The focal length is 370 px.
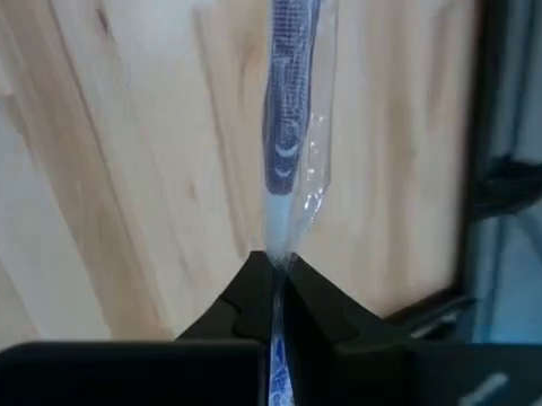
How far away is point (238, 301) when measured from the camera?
2.85 inches

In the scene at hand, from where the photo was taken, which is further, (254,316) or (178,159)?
(178,159)

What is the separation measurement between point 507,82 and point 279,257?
1.145 feet

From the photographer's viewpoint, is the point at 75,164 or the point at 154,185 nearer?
the point at 75,164

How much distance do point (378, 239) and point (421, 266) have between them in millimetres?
81

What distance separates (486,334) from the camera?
48.3cm

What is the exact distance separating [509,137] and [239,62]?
11.26 inches

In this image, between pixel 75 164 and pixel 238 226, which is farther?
pixel 238 226

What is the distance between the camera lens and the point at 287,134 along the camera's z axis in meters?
0.097

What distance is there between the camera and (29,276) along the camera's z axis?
227mm

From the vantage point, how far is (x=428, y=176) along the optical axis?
0.366 m

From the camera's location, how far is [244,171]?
27.4 cm

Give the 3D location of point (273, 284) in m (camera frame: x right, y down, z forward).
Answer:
(0.000, 0.019, 0.085)

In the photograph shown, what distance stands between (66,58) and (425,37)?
27.2 cm

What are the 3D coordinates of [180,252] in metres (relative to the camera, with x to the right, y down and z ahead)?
(-0.069, 0.037, 0.271)

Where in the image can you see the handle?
(276, 241)

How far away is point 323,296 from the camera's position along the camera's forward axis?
0.252ft

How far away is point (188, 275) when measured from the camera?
28.1 centimetres

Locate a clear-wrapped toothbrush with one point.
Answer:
[285, 113]
